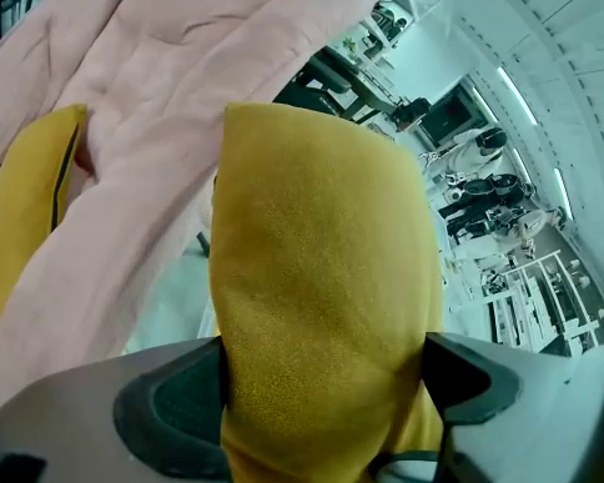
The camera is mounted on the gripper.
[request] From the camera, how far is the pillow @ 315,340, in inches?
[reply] 3.5
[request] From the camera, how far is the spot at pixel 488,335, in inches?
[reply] 86.9
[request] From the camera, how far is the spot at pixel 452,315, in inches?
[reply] 64.7
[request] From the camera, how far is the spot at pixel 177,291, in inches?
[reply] 24.4
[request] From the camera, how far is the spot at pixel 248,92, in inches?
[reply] 5.7
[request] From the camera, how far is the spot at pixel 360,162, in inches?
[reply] 3.8
